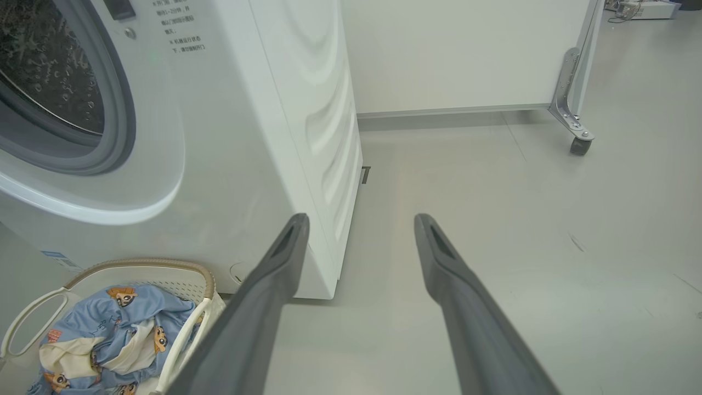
Of the white washing machine near [247, 136] and the clothes near [103, 334], the one nearer the lens is the white washing machine.
Comparing the cream basket near [190, 274] with the point at [589, 105], the object at greater depth is the point at [589, 105].
From the viewpoint of this photo, the castor near [578, 144] is 73.9 cm away.
As the crow flies, the point at [237, 131] to the cream basket near [190, 274] is 30.0 cm.
